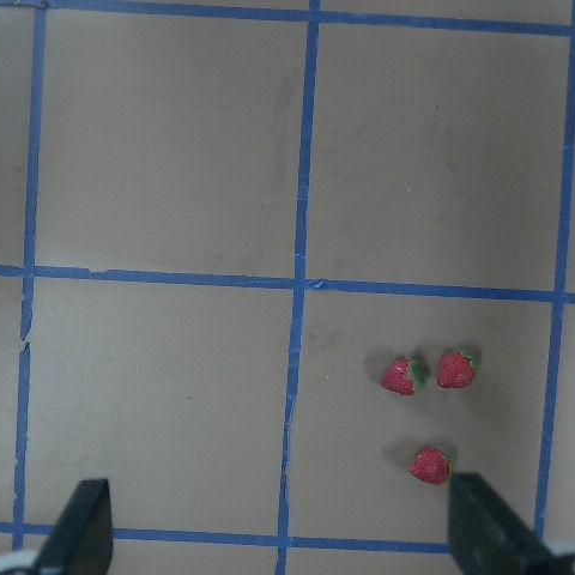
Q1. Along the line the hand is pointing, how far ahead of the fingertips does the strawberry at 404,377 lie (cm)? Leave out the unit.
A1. 31.0

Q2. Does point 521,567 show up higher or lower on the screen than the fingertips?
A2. lower

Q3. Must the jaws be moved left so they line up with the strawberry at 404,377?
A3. nope

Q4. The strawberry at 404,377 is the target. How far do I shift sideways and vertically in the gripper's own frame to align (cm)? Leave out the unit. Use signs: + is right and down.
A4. 12.9, 5.0

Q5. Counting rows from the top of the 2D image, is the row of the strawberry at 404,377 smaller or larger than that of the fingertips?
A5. smaller

